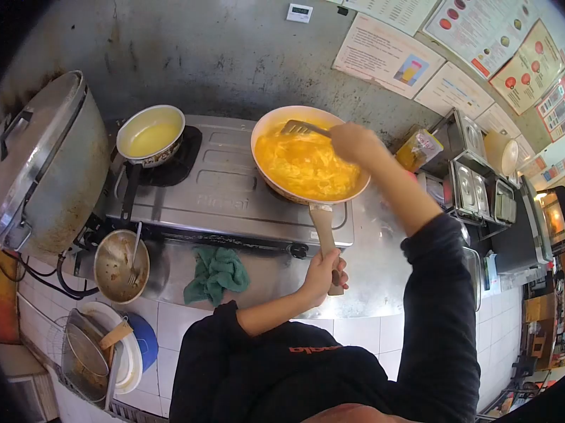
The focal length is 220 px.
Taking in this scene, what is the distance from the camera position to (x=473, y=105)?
0.486m

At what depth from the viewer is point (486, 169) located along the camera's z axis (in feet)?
2.326

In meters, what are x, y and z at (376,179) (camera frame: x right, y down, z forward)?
(0.126, -0.044, 0.271)

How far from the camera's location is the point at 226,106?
69.3 centimetres

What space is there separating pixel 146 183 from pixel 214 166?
19.3 cm

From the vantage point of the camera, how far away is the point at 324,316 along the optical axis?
0.550 meters

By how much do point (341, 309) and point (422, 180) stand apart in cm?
60.1

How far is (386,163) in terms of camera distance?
262 mm

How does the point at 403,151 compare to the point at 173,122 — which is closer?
the point at 173,122

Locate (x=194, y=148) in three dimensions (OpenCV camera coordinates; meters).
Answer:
(-0.247, -0.176, 0.549)

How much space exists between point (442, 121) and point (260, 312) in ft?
2.855

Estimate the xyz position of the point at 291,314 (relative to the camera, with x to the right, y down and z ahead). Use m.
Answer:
(0.013, 0.176, 0.343)

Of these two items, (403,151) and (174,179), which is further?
(403,151)

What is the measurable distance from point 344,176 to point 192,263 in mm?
454

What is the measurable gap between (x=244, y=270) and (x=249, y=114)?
542mm

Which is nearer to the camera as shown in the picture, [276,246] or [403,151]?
[276,246]

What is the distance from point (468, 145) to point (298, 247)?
67.7cm

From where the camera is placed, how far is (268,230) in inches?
20.73

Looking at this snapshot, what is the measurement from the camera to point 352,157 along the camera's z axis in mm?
285

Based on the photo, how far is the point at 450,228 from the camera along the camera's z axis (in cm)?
22.0

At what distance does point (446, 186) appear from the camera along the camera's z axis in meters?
0.649
